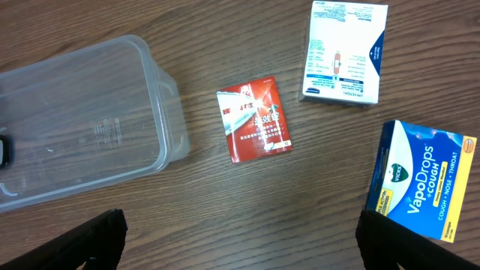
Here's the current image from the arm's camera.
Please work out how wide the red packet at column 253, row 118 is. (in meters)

0.069 m

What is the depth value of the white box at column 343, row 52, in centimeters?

26.2 cm

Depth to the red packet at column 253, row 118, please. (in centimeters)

27.6 cm

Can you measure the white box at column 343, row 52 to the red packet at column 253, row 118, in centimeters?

12.0 cm

